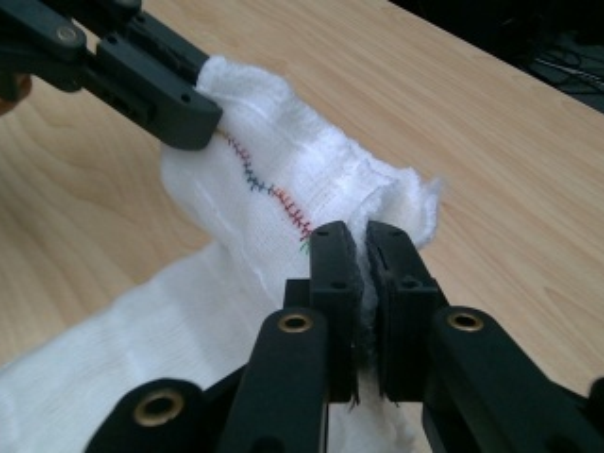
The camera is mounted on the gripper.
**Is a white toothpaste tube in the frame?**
No.

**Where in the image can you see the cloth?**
(301, 180)

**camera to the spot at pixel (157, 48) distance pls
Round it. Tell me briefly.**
Maybe 14 cm.

